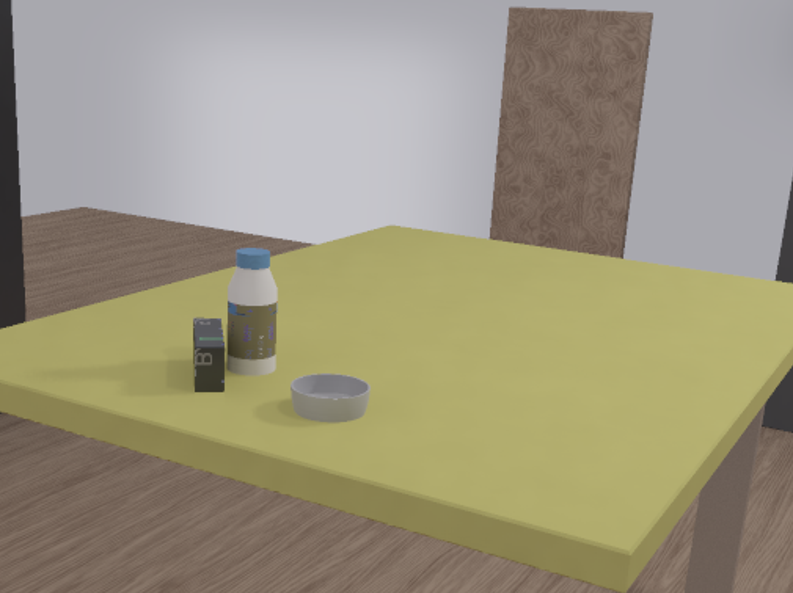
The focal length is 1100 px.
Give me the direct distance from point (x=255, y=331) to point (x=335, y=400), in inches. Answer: 5.5
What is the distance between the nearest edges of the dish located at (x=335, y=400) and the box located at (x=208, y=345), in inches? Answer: 2.5
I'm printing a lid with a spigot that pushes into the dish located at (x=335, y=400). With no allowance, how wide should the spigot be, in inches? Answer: 2.5
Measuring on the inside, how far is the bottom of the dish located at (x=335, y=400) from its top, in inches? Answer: 0.6
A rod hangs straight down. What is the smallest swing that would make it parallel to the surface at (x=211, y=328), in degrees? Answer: 90
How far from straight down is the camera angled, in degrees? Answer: 76
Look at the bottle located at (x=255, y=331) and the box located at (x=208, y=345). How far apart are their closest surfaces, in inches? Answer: 0.2
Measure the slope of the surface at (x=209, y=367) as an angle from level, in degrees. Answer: 90
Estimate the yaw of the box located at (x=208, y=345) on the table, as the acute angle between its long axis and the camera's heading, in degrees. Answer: 11
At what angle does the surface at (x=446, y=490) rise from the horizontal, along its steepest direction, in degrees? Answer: 0
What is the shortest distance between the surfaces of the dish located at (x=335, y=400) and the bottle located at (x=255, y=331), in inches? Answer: 2.9
